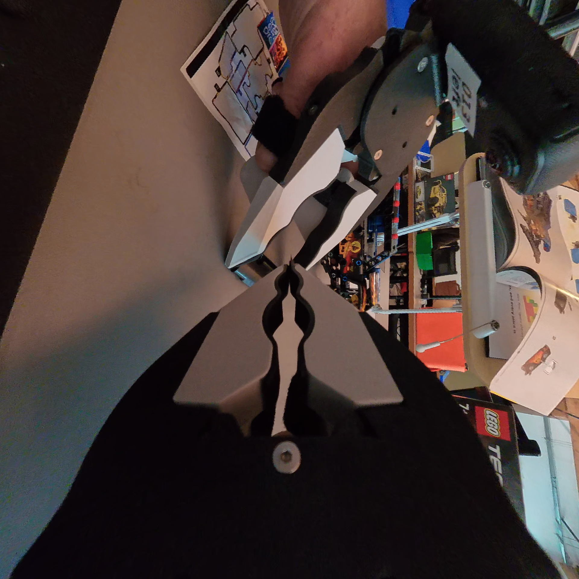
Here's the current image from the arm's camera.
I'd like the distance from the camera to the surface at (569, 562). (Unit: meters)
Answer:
4.452 meters
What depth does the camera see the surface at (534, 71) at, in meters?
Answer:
0.094 meters
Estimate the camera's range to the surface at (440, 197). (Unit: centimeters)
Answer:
177.8 centimeters
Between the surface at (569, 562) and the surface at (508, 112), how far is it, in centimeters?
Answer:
837.6 centimeters
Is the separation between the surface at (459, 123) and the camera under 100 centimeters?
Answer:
no
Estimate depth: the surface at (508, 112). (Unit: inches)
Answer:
3.9 inches
